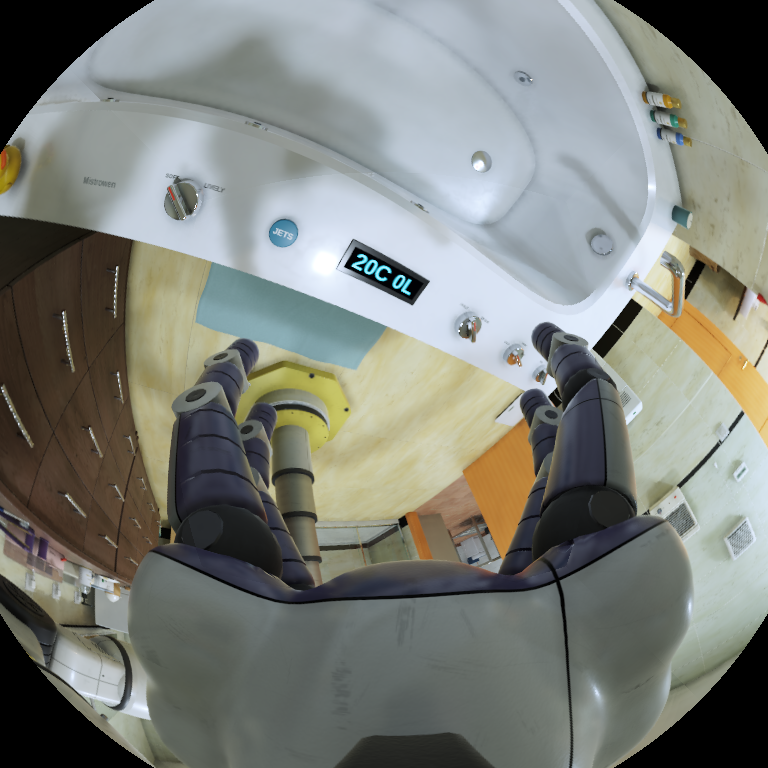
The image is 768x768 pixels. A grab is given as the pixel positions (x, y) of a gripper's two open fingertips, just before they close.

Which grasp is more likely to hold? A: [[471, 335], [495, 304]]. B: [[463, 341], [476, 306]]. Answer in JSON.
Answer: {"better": "B", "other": "finger_hits_object"}

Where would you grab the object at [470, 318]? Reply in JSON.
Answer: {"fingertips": [[453, 337], [481, 311]]}

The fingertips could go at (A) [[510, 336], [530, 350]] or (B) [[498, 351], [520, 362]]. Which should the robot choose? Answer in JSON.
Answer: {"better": "B", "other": "slips"}

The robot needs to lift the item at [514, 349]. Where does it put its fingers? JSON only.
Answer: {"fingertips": [[502, 364], [524, 343]]}

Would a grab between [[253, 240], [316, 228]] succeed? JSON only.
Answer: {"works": true}

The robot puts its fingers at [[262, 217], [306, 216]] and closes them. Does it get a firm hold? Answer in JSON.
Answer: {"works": false, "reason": "slips"}

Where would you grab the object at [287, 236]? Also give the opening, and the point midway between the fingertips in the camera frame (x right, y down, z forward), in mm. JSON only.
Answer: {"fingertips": [[261, 226], [307, 239]], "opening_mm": 57, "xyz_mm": [-114, -172, 259]}

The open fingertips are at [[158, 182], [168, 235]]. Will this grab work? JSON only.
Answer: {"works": false, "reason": "misses"}

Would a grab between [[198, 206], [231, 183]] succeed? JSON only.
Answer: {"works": false, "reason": "finger_hits_object"}

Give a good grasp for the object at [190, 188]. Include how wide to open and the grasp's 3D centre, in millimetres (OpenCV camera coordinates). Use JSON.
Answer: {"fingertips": [[181, 169], [192, 229]], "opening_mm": 75, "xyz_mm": [-214, -200, 187]}

